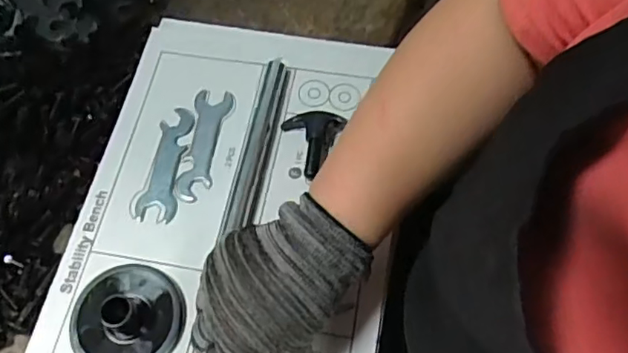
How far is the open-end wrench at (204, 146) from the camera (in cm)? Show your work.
Edges: (206, 90), (181, 200)
Actual span across the view: about 8.5 cm
Span in the image = sqrt((206 - 181)^2 + (200 - 90)^2) = 113 px
Focal length: about 580 px
Distance = focal length * actual span / span in the image = 580 * 8.5 / 113 = 43.6 cm
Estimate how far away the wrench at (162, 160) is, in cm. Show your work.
Edges: (180, 108), (157, 222)
Actual span across the view: about 8.7 cm
Span in the image = sqrt((180 - 157)^2 + (222 - 108)^2) = 116 px
Distance = focal length * actual span / span in the image = 580 * 8.7 / 116 = 43.5 cm
